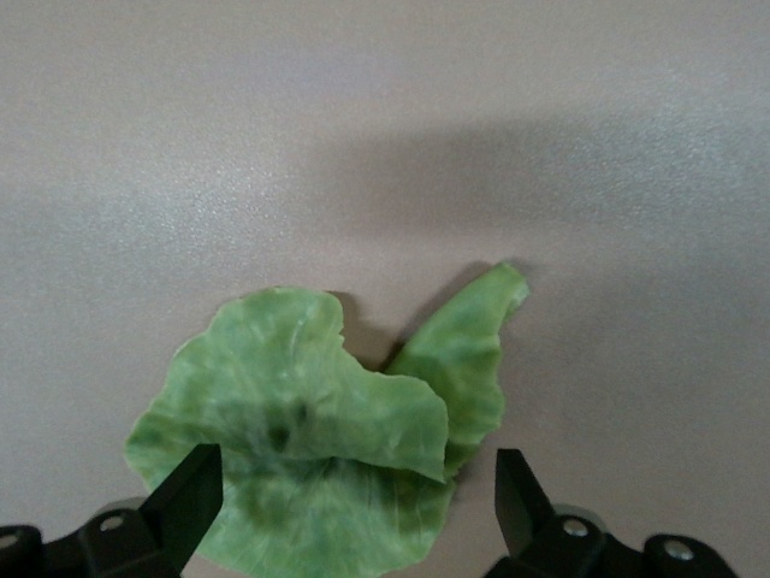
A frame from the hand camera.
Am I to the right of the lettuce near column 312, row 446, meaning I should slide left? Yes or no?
Yes
